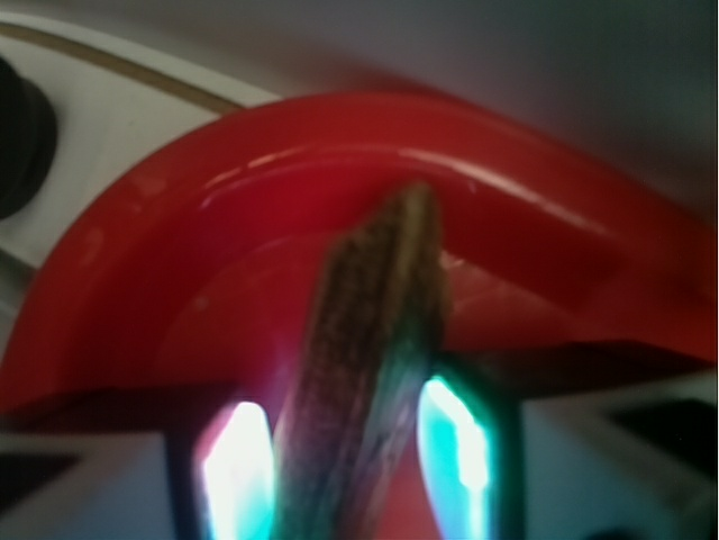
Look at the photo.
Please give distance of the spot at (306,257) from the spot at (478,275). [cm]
Roughly 2.9 cm
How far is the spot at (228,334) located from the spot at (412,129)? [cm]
Roughly 4.4 cm
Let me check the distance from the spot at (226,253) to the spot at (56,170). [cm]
Roughly 3.9 cm
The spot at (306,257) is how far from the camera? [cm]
Roughly 6.2 cm
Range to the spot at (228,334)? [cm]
Roughly 6.3 cm
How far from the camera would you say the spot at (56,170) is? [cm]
Roughly 6.6 cm
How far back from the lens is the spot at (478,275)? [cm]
Roughly 6.1 cm
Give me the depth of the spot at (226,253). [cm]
Roughly 6.1 cm
